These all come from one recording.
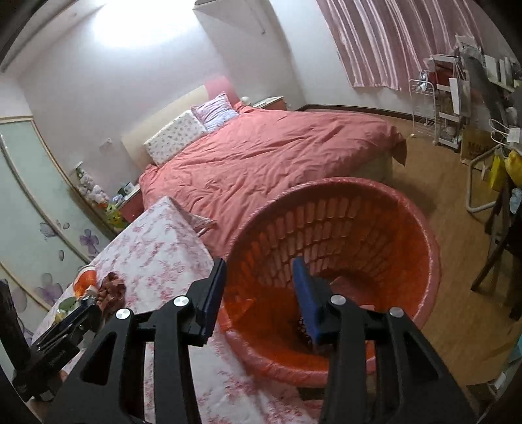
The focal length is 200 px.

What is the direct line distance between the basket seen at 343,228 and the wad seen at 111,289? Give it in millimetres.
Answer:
Somewhere around 416 millimeters.
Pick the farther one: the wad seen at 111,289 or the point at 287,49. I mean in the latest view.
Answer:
The point at 287,49 is deeper.
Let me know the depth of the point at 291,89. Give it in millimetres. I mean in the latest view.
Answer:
About 2575 millimeters.
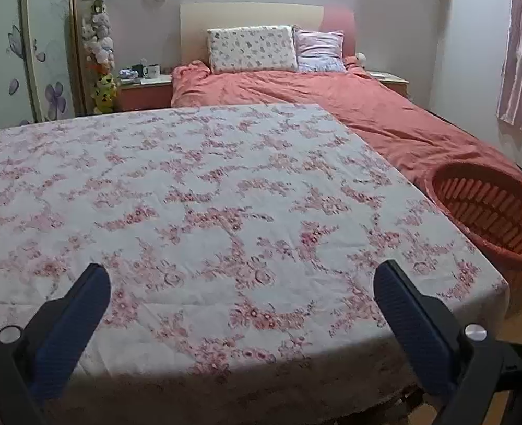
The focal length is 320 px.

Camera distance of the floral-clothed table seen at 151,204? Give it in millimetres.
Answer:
Maybe 344 millimeters.
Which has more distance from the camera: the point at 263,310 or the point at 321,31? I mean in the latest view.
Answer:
The point at 321,31 sits farther back.
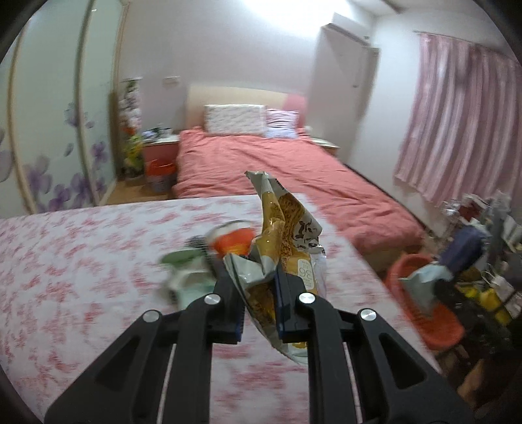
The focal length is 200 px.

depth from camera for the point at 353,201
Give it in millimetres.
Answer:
The camera is 1131 millimeters from the point at 353,201.
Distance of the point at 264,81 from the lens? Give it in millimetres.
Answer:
Close to 1991 millimeters.
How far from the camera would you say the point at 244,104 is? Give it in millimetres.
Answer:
I'd say 1952 millimeters.
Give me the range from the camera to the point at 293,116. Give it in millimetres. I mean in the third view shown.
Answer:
2228 millimeters or so.
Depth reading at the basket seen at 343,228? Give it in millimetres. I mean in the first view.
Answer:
The depth is 325 millimeters.
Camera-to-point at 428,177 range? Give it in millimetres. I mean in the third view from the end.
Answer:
The point at 428,177 sits about 987 millimeters away.
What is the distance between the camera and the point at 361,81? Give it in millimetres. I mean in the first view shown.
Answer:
The point at 361,81 sits about 1731 millimeters away.
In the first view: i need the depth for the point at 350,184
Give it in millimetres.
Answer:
The depth is 263 millimeters.
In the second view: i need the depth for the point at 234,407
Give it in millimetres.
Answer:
Maybe 211 millimeters.
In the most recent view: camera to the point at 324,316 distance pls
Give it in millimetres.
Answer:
About 66 millimeters from the camera.
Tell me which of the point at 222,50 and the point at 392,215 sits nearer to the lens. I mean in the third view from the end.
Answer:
The point at 392,215 sits closer.
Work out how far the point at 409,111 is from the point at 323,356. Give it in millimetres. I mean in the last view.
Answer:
Straight line: 2990 millimeters.
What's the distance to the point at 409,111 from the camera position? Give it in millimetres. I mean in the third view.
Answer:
1841 millimeters or so.
